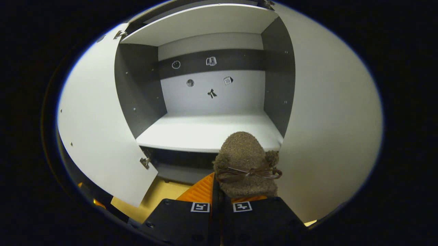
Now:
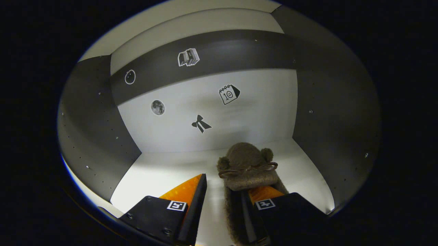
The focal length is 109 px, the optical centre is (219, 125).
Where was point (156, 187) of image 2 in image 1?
[181, 122]
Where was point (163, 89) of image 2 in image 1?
[195, 74]
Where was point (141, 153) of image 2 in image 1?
[167, 112]
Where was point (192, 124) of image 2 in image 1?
[207, 93]
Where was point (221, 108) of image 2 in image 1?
[223, 86]
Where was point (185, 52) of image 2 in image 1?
[210, 58]
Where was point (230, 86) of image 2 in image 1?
[229, 76]
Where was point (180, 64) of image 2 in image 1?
[206, 64]
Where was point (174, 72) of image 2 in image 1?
[202, 67]
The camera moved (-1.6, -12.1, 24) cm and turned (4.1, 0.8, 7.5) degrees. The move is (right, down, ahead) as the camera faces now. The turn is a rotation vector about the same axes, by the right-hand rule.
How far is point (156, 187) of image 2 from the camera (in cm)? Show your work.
Match in image 1: (181, 122)
Lens distortion: too large to triangulate
Depth by eye ≈ 17.8 cm
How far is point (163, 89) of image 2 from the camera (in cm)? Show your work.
Match in image 1: (195, 74)
Lens distortion: too large to triangulate
Depth by eye ≈ 21.4 cm
